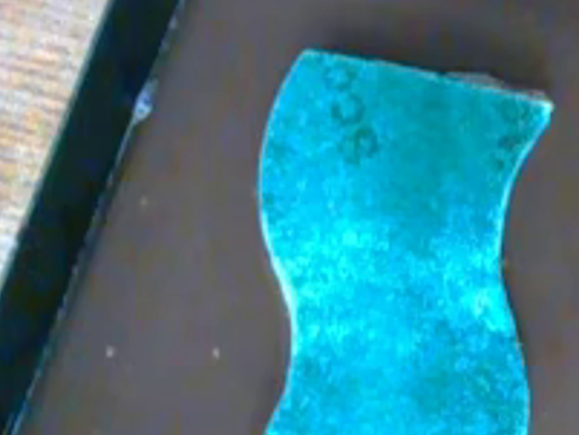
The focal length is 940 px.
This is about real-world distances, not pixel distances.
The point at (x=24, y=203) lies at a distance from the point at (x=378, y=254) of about 0.099m.
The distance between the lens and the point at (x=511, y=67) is 0.258m.
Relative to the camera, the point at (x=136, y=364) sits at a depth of 0.271m.
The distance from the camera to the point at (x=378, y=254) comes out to 0.262m.
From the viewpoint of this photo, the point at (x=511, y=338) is 0.257m away.
